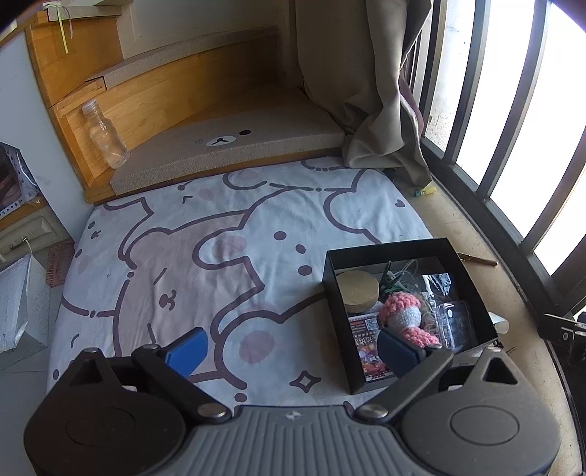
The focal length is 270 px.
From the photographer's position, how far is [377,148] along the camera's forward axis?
0.547m

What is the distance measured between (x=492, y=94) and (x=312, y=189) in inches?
17.00

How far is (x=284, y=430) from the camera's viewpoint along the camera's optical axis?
0.055 meters

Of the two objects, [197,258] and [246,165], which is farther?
[246,165]

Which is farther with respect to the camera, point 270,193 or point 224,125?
point 224,125

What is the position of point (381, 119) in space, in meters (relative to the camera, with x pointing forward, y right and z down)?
(0.478, 0.183, -0.303)

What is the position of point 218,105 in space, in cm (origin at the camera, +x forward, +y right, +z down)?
(71.5, -22.9, -50.1)

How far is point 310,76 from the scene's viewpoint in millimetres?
616

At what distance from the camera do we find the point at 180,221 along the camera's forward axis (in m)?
0.487

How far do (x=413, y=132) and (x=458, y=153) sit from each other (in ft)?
0.390

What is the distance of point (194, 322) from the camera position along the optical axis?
359mm

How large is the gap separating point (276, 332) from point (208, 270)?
0.491 feet

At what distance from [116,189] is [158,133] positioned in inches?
8.70

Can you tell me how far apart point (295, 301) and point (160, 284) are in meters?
0.214

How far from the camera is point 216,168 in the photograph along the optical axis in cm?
56.2

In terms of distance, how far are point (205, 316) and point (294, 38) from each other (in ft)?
2.887

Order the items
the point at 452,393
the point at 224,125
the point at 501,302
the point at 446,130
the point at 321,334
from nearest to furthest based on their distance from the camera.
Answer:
the point at 452,393, the point at 321,334, the point at 501,302, the point at 446,130, the point at 224,125

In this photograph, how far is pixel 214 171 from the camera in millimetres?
565

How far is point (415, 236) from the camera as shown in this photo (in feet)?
1.505

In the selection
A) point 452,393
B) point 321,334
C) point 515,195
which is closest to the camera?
point 452,393

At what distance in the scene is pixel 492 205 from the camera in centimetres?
43.3

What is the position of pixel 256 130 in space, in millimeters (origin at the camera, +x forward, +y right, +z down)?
(577, -84, -320)

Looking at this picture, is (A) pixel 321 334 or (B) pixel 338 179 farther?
(B) pixel 338 179
